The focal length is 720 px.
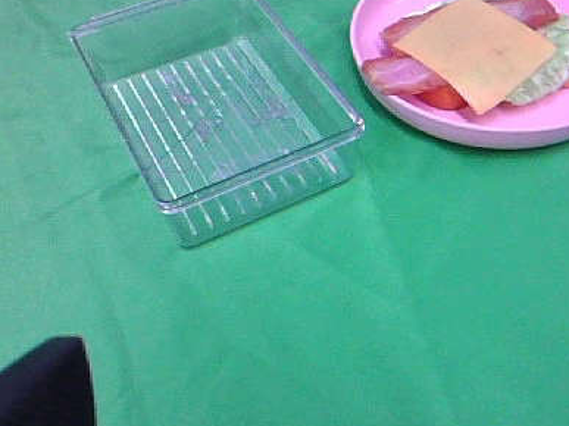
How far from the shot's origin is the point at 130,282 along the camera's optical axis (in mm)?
433

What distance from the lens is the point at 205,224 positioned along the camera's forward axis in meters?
0.45

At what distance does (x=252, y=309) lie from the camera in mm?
415

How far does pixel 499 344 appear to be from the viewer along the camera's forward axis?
0.39 m

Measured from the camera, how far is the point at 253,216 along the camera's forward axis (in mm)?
454

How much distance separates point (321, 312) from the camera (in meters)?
0.41

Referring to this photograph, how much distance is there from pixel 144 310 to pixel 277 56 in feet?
0.69

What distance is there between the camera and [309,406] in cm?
37.6

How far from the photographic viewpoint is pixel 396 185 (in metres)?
0.47

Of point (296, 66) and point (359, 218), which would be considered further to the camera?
point (296, 66)

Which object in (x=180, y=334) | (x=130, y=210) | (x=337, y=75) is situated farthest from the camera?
(x=337, y=75)

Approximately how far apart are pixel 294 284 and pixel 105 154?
17.0 cm

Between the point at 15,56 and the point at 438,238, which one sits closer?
the point at 438,238

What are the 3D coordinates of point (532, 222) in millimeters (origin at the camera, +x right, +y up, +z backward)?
(153, -6, -438)

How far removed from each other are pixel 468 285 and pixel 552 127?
0.12 metres

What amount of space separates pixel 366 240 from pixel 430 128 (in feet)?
0.30

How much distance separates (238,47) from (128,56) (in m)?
0.08

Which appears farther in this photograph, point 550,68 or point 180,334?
point 550,68

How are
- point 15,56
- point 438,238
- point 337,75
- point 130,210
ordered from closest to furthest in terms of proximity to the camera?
point 438,238
point 130,210
point 337,75
point 15,56

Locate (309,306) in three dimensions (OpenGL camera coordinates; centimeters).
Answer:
(1.4, -5.3, -41.3)

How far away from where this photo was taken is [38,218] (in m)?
0.47

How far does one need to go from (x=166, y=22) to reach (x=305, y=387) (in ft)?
0.97

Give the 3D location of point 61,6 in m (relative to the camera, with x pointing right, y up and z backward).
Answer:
(-0.184, 0.171, -0.614)
